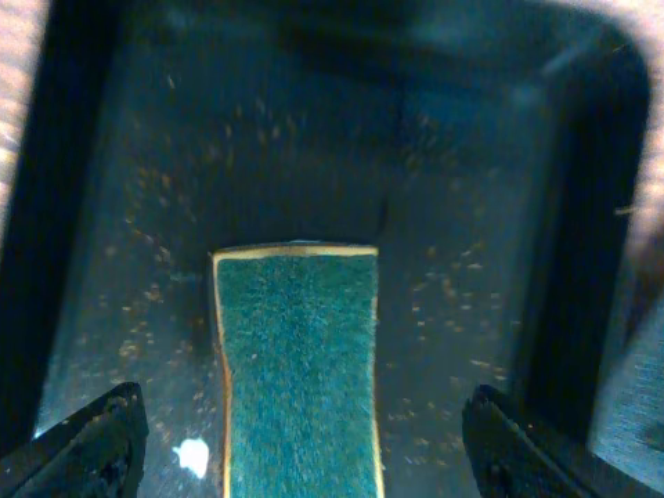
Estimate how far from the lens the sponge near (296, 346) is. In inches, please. It's 5.5 inches away.
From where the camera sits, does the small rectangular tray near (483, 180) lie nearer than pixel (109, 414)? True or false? False
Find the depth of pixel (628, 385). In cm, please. Its depth is about 18.0 centimetres.
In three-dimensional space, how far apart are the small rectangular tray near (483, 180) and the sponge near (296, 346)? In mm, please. roughly 98 millimetres
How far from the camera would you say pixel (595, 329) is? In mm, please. Around 151 millimetres.
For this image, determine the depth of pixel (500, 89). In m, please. 0.177 metres, roughly.
